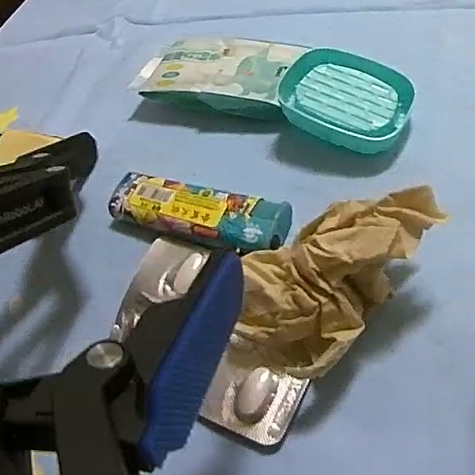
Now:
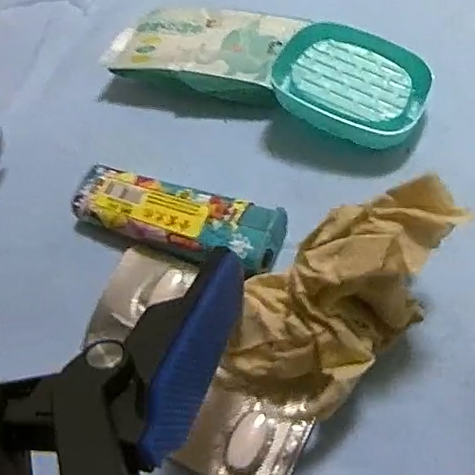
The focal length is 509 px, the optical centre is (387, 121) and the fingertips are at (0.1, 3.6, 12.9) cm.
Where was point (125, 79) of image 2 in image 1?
[153, 101]
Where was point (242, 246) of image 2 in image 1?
[253, 232]
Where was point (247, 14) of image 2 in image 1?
[257, 43]
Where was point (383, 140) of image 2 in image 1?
[373, 146]
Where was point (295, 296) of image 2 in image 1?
[304, 273]
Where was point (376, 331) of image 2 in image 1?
[361, 304]
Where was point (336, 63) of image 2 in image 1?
[333, 83]
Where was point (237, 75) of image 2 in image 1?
[249, 95]
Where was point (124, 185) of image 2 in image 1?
[154, 187]
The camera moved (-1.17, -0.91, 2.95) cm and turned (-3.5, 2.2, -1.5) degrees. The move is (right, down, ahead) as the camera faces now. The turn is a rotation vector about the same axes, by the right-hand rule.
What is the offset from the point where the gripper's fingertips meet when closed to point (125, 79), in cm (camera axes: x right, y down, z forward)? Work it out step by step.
In image 1: (153, 101)
Lens distortion: too large to triangulate
Estimated depth ≈ 20.6 cm
Right of the camera ≈ -11.8 cm
Down from the camera ≈ -1.9 cm
Offset = (right, down, depth) − fingertips = (-11.8, -1.9, 20.6) − (0.1, 3.6, 12.9) = (-11.9, -5.5, 7.7) cm
Would closing now pinch that exact spot? no
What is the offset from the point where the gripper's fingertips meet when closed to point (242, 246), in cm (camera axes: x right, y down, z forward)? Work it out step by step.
In image 1: (253, 232)
Lens distortion: large, but it mostly cancels out here
Corrected for the turn = (253, 232) rotated by (3.5, -2.2, 1.5) degrees = (231, 197)
Shift in y = 197 − 246 = -49 px
Pixels from centre = 197 − 121 = 76 px
Depth = (focal length × move down − pixels from centre × move ahead) / shift = (509 × (-0.91) − 76 × 2.95) / (-49) = (-463.19 − 224.2) / (-49) = -687.39 / (-49) = 14.0 cm
Right of the camera ≈ -4.2 cm
Down from the camera ≈ 3.6 cm
Offset = (right, down, depth) − fingertips = (-4.2, 3.6, 14.0) − (0.1, 3.6, 12.9) = (-4.3, 0.0, 1.1) cm
Would closing now pinch that exact spot? maybe
